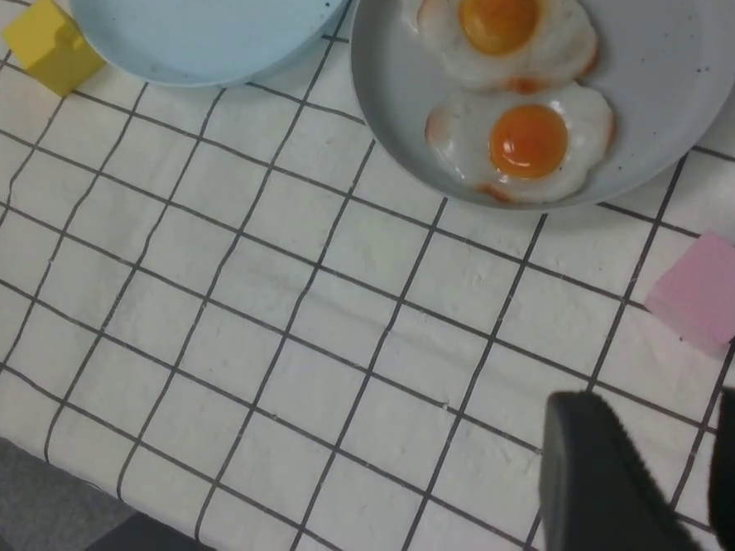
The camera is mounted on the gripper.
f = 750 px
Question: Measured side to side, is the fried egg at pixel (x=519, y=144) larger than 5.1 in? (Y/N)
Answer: N.

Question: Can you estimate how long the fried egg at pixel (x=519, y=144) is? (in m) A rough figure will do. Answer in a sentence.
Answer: The overall length of the fried egg at pixel (x=519, y=144) works out to 0.08 m.

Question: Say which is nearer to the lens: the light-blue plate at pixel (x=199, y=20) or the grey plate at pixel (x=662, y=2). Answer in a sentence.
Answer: In the depth comparison of the light-blue plate at pixel (x=199, y=20) and the grey plate at pixel (x=662, y=2), the closer one is the grey plate.

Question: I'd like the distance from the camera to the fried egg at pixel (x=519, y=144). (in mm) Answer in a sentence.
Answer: The fried egg at pixel (x=519, y=144) sits 362 mm from the camera.

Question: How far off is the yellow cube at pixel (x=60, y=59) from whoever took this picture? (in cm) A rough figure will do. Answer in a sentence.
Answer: Along the camera's viewing axis, the yellow cube at pixel (x=60, y=59) is 43 cm out.

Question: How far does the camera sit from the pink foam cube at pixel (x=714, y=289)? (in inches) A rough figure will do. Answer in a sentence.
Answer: The depth of the pink foam cube at pixel (x=714, y=289) is 12 in.

